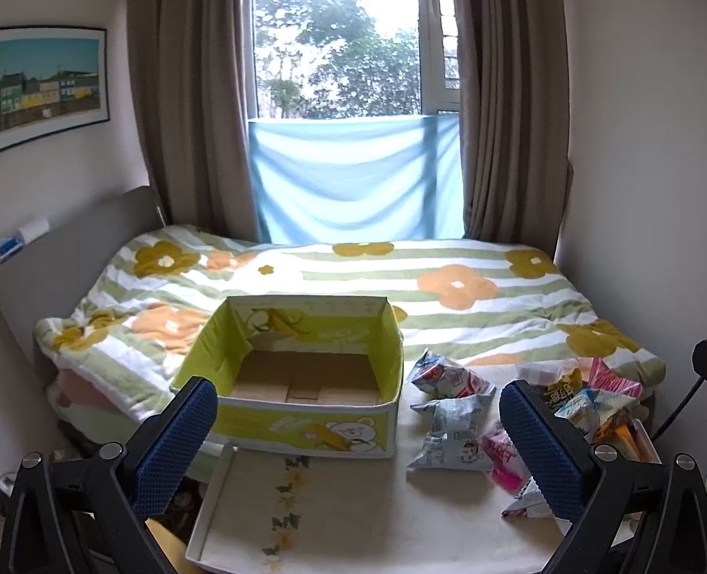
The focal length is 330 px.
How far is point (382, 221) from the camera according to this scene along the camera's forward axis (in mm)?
1706

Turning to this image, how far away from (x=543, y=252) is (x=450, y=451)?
131.6cm

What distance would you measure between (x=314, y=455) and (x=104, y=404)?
0.722 m

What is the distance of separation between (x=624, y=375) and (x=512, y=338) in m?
0.374

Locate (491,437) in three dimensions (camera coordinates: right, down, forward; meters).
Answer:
(0.199, 0.219, 0.420)

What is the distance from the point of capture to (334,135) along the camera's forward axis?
1.582 meters

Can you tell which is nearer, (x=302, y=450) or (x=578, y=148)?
(x=302, y=450)

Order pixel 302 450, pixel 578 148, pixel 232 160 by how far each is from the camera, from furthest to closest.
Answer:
pixel 232 160
pixel 578 148
pixel 302 450

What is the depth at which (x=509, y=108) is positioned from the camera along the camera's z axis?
51.45 inches

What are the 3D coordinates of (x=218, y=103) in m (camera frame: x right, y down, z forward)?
(-0.687, -0.925, 1.411)

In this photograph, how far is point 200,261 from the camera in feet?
4.531

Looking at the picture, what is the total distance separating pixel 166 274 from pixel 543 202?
5.850ft

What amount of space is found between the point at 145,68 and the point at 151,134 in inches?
17.81

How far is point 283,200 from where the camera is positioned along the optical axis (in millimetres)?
1689

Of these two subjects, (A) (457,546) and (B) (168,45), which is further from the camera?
(B) (168,45)

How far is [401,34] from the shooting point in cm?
143.0

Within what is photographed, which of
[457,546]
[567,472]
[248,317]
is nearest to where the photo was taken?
[567,472]

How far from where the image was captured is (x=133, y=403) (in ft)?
2.337

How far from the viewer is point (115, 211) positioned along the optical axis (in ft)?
4.118

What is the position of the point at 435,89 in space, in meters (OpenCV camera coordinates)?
(0.428, -1.046, 1.505)

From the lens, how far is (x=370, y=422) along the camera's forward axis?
0.381 m

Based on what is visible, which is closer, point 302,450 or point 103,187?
point 302,450

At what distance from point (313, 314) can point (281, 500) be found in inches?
13.12
